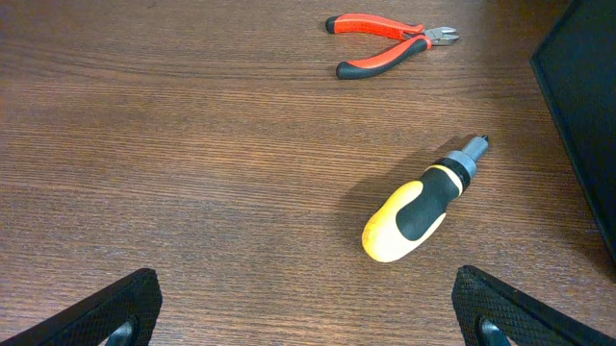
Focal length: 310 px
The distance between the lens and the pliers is 252 mm.
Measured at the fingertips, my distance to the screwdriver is 87 mm.
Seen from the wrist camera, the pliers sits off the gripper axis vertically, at 60 mm up.
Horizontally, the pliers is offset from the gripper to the right.
